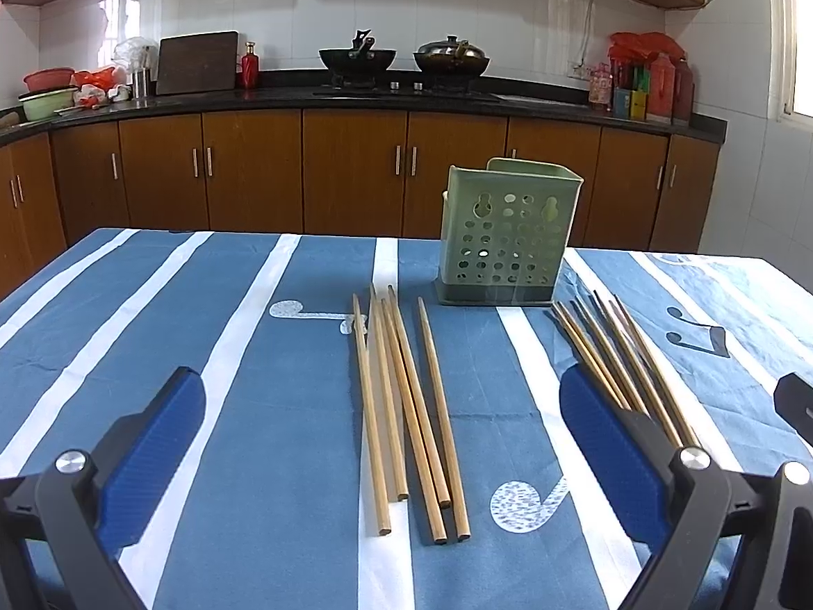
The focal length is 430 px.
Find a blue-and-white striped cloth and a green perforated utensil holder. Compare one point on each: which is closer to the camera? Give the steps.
Blue-and-white striped cloth: at (260, 563), depth ≈ 17.4 cm
Green perforated utensil holder: at (511, 211), depth ≈ 39.7 cm
Compare the depths: 17.4 < 39.7
Closer: blue-and-white striped cloth
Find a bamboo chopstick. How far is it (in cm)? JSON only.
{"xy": [426, 331], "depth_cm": 38.2}
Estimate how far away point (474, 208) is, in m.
0.397
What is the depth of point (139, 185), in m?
1.498
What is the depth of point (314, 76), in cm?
190.0
